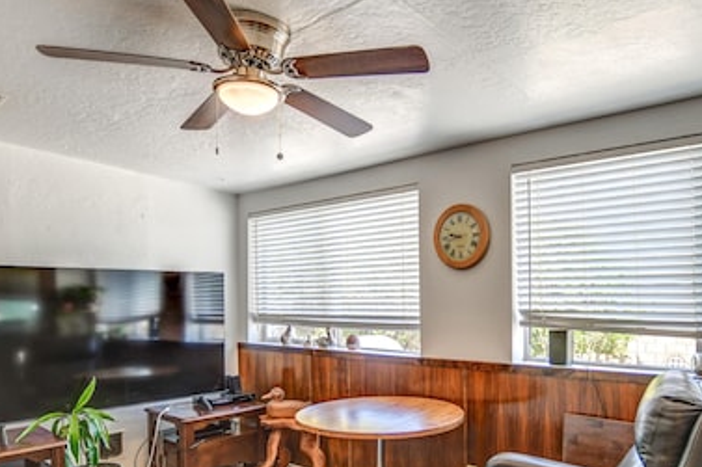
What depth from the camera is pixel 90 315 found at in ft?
11.5

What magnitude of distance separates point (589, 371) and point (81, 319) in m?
3.23

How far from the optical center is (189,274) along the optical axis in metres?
4.05

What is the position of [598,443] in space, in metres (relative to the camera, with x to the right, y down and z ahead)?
(1.30, 1.10, 2.30)

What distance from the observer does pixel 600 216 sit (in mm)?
2635

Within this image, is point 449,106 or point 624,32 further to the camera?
point 449,106

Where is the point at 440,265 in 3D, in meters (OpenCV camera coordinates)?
(0.62, 0.23, 3.27)

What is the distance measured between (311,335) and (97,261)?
5.58ft

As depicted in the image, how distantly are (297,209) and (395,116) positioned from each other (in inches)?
70.1

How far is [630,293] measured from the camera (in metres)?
2.46

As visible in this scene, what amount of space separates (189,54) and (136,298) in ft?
7.02

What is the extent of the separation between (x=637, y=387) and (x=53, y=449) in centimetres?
331

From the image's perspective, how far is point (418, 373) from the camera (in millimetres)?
3212

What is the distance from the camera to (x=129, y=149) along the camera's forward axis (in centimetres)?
351

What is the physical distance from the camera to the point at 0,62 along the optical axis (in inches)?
92.1

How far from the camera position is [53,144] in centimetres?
347

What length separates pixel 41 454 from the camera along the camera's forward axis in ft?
9.67

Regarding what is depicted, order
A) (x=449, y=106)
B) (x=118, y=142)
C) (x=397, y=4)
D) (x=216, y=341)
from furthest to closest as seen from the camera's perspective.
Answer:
(x=216, y=341) > (x=118, y=142) > (x=449, y=106) > (x=397, y=4)

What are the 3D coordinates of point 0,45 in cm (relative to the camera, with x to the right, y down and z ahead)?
(-134, -71, 219)

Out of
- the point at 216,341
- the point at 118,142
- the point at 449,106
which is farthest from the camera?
the point at 216,341

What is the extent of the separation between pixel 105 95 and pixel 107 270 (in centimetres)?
143

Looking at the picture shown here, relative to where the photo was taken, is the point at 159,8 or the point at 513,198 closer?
the point at 159,8

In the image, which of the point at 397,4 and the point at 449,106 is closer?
the point at 397,4
